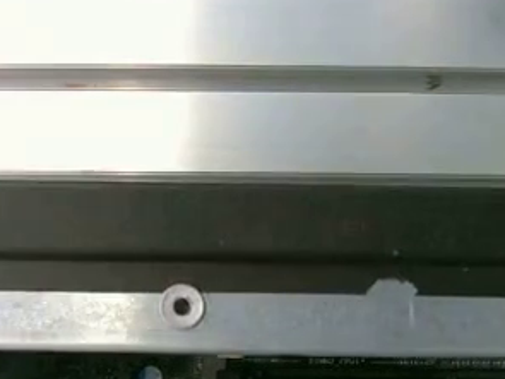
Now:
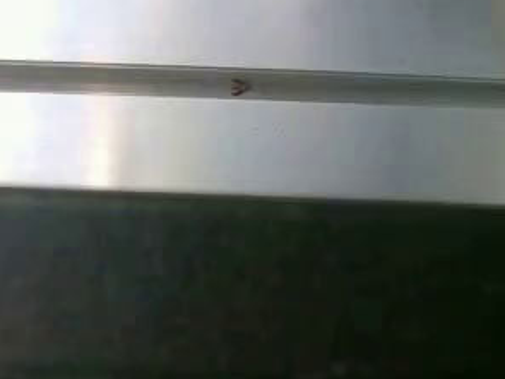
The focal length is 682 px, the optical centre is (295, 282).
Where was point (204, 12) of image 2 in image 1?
[407, 21]
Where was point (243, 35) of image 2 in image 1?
[440, 39]
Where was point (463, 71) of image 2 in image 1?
out of view
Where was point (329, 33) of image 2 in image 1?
out of view
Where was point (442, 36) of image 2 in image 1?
out of view
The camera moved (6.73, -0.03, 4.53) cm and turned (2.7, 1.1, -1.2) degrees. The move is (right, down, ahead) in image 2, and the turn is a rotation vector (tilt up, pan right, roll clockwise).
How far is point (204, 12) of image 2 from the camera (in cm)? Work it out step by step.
In image 1: (407, 21)
Lens distortion: small
With the camera's turn undone = (407, 21) rotated by (-2.7, -1.1, 1.2) degrees = (397, 60)
Disparity in x = 397 - 204 = 193 px
Pixels from centre = 397 - 295 = 102 px
Depth = (focal length * move right - pixels from centre * move ahead) / disparity = (682 * 6.73 - 102 * 4.53) / 193 = (4589.86 - 462.06) / 193 = 4127.8 / 193 = 21.4 cm
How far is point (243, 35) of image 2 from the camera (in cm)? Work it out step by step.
In image 1: (440, 39)
Lens distortion: small
With the camera's turn undone = (440, 39) rotated by (-2.7, -1.1, 1.2) degrees = (429, 78)
Disparity in x = 429 - 243 = 186 px
Pixels from centre = 429 - 295 = 134 px
Depth = (focal length * move right - pixels from centre * move ahead) / disparity = (682 * 6.73 - 134 * 4.53) / 186 = (4589.86 - 607.02) / 186 = 3982.84 / 186 = 21.4 cm
